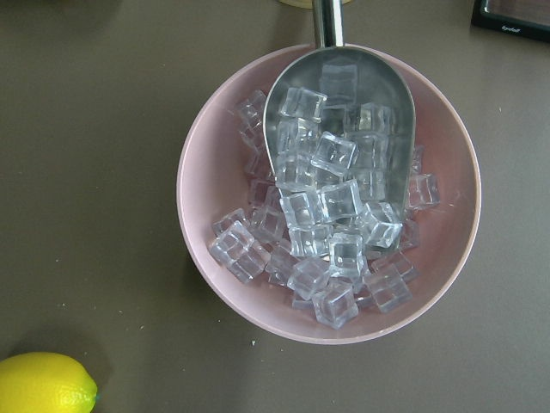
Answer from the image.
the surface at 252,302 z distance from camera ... 0.278m
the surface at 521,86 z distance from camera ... 0.364m
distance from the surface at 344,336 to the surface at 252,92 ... 0.183m
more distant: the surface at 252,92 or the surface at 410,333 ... the surface at 410,333
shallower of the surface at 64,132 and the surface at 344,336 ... the surface at 344,336
